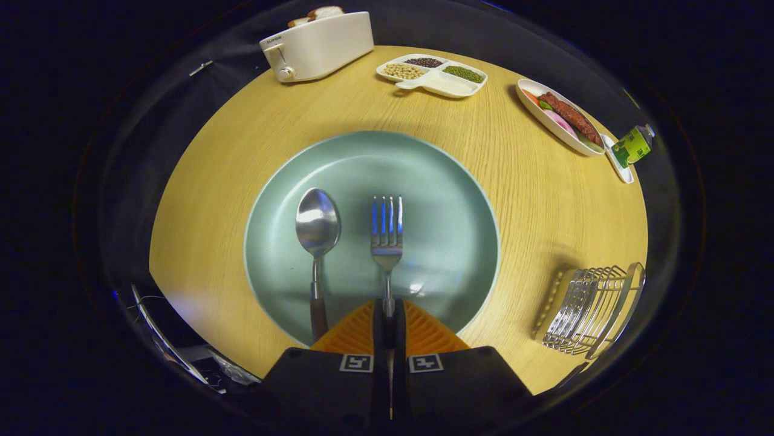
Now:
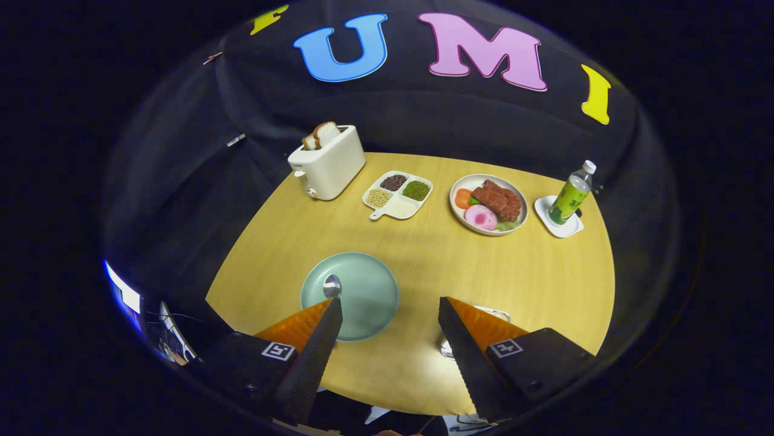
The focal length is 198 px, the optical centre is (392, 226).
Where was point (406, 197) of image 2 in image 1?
[451, 75]
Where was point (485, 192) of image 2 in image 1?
[556, 101]
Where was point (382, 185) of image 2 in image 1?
[406, 62]
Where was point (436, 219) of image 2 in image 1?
[504, 111]
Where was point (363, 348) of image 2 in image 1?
hidden
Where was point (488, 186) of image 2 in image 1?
[555, 98]
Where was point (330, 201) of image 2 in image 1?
[316, 82]
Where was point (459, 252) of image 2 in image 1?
[553, 165]
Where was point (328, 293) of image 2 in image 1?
[313, 240]
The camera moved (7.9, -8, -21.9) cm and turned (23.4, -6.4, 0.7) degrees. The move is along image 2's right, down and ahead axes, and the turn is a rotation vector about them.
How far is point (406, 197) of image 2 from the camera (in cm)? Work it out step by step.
In image 1: (451, 75)
Lens distortion: too large to triangulate
Depth ≈ 49.9 cm
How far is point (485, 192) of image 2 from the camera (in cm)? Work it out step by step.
In image 1: (556, 101)
Lens distortion: too large to triangulate
Depth ≈ 45.1 cm
